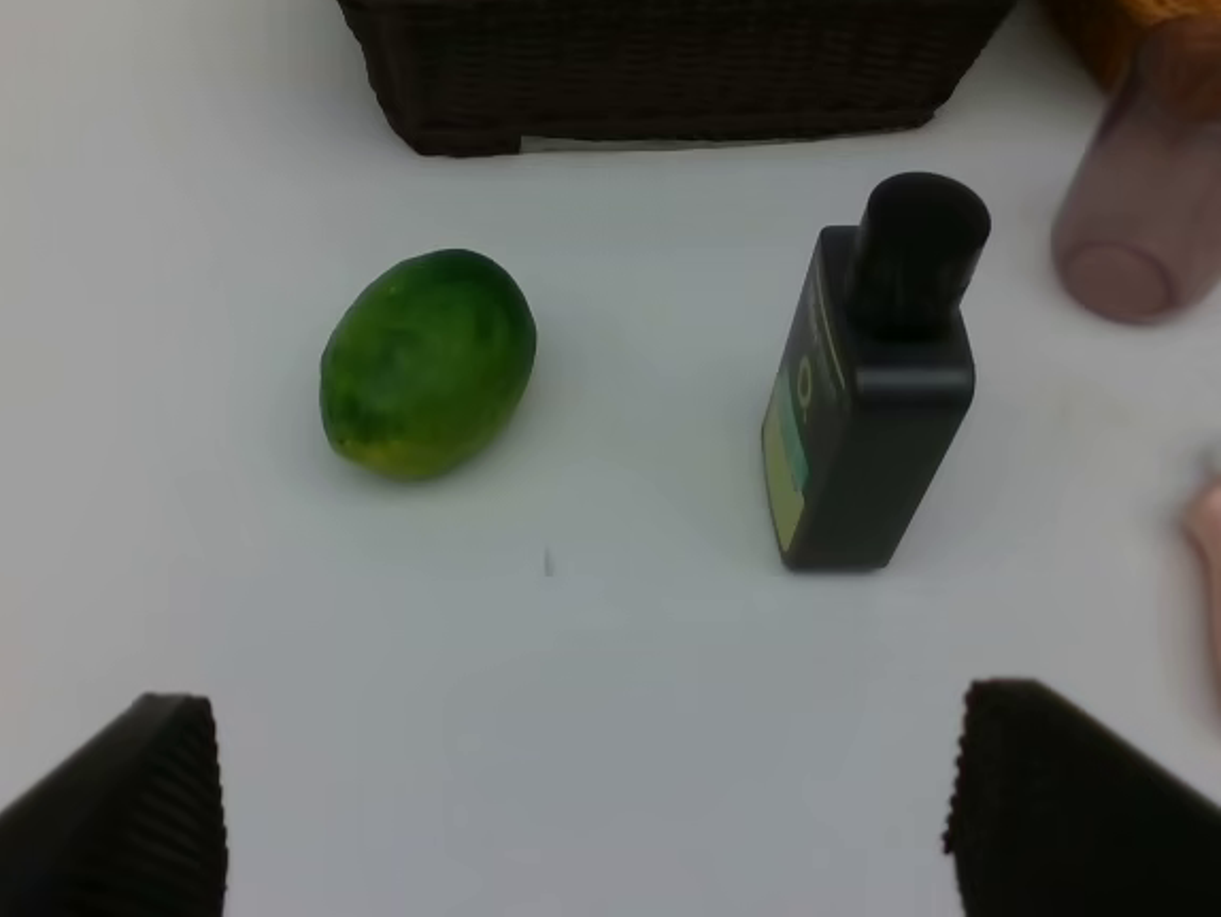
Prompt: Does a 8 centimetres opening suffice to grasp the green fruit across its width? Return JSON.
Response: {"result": true}

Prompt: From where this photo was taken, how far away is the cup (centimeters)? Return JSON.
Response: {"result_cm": 45.9}

